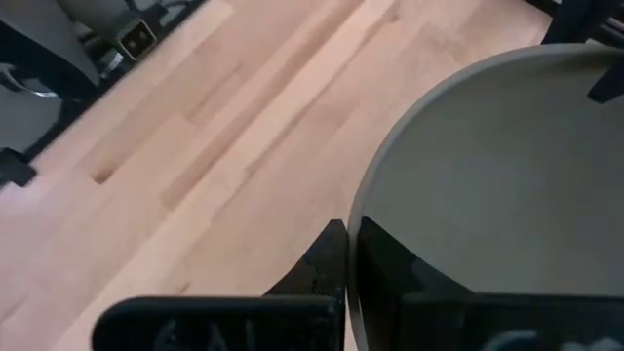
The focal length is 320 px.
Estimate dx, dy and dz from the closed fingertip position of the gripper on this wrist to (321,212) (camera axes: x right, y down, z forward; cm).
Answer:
(-0.1, 2.4, 27.7)

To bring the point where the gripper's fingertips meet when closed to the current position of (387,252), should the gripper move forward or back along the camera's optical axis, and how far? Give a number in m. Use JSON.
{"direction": "back", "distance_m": 0.031}

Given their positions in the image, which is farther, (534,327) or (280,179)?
(280,179)

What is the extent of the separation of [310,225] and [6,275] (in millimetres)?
351

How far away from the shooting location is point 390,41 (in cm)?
45.6

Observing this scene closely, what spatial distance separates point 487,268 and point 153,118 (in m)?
0.415

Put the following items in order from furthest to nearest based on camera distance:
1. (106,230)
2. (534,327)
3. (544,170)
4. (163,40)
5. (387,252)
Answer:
(163,40) → (106,230) → (544,170) → (387,252) → (534,327)

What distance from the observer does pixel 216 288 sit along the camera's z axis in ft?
1.177

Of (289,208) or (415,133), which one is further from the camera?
(289,208)

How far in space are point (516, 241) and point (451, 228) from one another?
34mm

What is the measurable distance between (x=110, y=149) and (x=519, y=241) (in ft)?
1.452

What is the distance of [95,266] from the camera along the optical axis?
0.362 metres

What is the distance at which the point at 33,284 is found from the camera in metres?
0.354

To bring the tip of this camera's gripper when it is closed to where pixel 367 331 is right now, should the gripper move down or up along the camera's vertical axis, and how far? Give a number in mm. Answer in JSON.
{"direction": "down", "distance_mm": 21}

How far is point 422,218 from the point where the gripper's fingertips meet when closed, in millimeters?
39

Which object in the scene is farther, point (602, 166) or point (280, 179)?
point (280, 179)

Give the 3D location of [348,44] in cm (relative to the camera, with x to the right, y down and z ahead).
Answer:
(5.1, -19.1, 45.2)

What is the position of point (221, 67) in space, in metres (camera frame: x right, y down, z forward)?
(-0.127, -0.152, 0.437)

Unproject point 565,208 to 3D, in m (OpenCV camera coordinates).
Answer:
(0.111, 0.014, 0.138)

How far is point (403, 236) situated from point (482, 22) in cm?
48.1

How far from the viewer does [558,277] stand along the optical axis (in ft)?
0.455

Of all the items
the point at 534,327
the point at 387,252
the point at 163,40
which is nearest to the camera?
the point at 534,327

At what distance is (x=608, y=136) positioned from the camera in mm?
126

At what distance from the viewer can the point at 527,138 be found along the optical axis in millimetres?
128

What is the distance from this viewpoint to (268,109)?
16.59 inches

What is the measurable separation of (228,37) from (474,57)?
0.356 metres

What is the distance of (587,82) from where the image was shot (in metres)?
0.119
